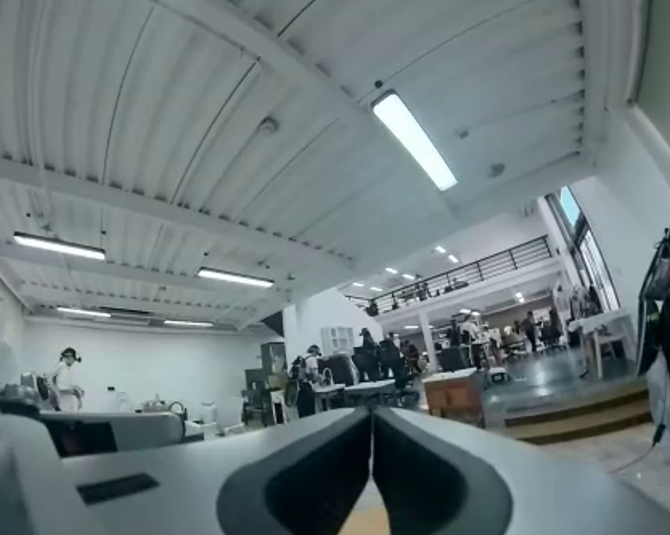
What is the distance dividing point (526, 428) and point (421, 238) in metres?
2.713

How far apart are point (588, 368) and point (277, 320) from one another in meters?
5.990

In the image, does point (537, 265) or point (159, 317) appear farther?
point (159, 317)

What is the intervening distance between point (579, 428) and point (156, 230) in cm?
487.6

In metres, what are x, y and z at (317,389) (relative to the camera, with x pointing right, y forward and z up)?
(-0.337, 3.790, -2.026)

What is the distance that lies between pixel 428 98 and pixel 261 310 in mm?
4979

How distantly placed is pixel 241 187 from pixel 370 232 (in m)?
1.820

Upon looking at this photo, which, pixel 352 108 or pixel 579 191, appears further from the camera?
pixel 579 191

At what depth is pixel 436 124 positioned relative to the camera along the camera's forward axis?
1847mm

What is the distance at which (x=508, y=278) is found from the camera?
4.619 m

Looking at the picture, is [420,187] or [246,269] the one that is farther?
[246,269]

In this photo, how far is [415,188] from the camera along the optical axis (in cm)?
261.6

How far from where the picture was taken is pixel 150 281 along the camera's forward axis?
11.575 ft

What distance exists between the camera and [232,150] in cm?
192.3

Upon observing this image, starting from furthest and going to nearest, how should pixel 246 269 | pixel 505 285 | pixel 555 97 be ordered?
pixel 505 285 → pixel 246 269 → pixel 555 97

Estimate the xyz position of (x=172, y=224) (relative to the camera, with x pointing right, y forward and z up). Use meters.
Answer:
(-1.640, 2.293, 0.454)

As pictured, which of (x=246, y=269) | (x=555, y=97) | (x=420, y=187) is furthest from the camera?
(x=246, y=269)

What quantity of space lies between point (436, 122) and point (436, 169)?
0.416m

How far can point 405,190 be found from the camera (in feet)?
8.642

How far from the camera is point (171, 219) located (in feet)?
7.424

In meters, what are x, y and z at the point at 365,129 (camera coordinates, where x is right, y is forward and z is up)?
(0.219, 1.846, 1.124)

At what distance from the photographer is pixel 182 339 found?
5.491 metres

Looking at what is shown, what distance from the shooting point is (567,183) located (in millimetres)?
2086
